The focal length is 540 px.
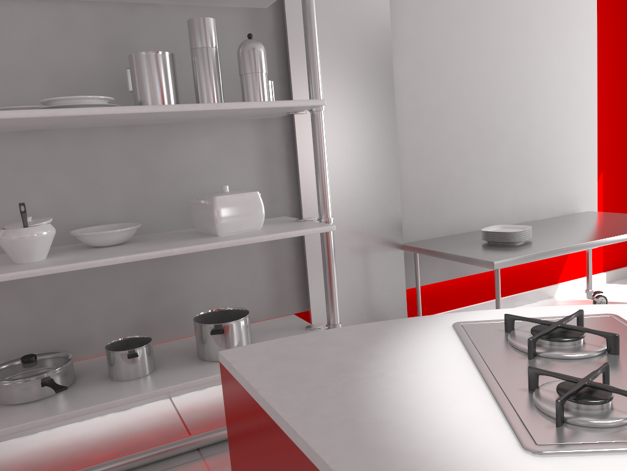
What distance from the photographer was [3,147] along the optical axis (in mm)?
2205

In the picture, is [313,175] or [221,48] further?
[313,175]

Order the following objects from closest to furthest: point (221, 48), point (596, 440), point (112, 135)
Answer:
point (596, 440)
point (112, 135)
point (221, 48)

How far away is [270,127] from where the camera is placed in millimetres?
2695

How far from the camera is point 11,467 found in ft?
7.66

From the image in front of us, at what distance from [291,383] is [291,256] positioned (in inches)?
78.5

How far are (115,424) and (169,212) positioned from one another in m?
1.08

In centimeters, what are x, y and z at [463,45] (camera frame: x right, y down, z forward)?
(88, -110, 317)

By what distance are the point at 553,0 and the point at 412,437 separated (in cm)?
357

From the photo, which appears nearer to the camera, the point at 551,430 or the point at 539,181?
the point at 551,430

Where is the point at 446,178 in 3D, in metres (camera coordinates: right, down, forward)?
(0.79, -0.34, 3.21)

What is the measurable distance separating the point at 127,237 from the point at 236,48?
106cm

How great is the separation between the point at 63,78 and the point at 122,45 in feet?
0.94

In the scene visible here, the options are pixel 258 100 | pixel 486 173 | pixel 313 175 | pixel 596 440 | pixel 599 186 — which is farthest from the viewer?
pixel 599 186

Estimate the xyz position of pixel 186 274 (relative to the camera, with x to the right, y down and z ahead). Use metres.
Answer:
(-0.60, 0.19, 2.58)

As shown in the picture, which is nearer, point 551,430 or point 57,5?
point 551,430

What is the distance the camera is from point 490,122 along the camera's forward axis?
10.9ft

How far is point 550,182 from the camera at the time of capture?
3.59 meters

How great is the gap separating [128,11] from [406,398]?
7.25ft

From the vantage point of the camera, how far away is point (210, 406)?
2.76 m

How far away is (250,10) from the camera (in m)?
2.59

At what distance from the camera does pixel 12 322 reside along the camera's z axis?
2282 millimetres

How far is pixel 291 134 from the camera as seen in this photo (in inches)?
108
